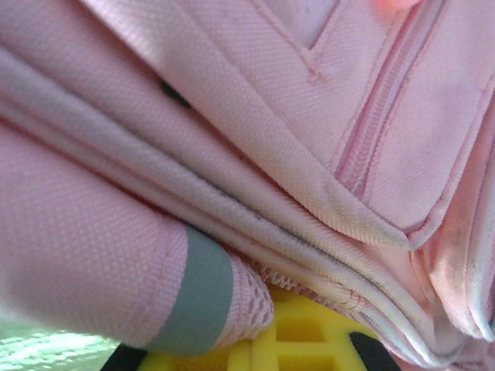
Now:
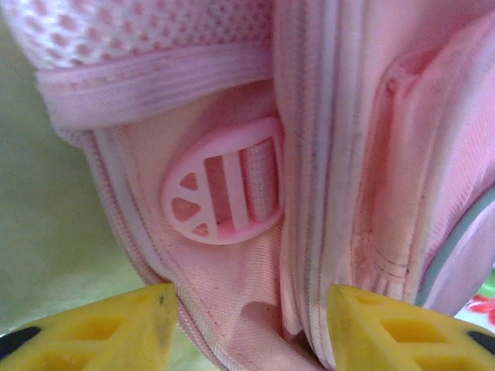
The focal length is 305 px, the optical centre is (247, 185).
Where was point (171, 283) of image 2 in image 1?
moved
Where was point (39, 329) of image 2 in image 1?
on the gripper
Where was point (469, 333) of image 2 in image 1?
on the gripper
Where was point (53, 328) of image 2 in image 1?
on the gripper
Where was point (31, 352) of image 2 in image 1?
on the gripper
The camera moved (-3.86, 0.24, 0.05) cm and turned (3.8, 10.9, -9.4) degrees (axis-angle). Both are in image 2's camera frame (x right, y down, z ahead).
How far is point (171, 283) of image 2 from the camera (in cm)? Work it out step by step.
Match in image 1: it moved, so can't triangulate
Depth by eye ~ 9.0 cm
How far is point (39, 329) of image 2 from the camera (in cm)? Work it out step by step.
Match in image 1: it moves with the camera, so can't triangulate
Depth by eye ~ 6.4 cm
